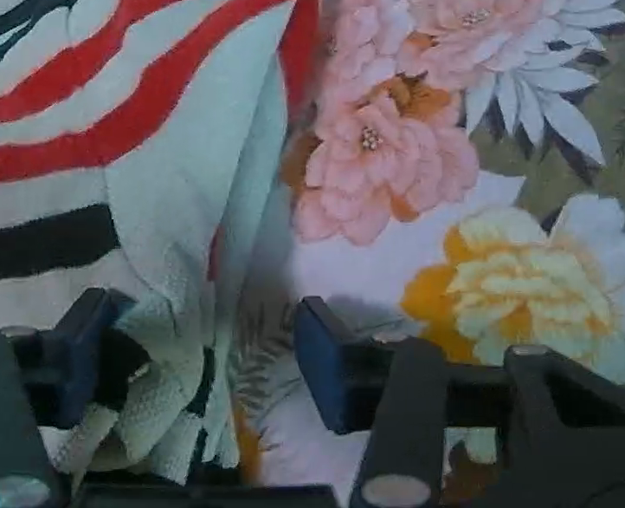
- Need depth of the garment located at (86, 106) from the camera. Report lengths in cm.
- Close to 17.9 cm.
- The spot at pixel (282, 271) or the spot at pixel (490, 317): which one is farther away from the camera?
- The spot at pixel (282, 271) is further away.
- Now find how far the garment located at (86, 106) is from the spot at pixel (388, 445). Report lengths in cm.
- The distance is about 14.6 cm.
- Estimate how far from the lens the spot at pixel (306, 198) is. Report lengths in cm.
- It's about 18.9 cm away.
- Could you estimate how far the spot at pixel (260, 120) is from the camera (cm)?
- The depth is 17.4 cm.
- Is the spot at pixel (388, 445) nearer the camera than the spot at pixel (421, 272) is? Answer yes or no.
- yes
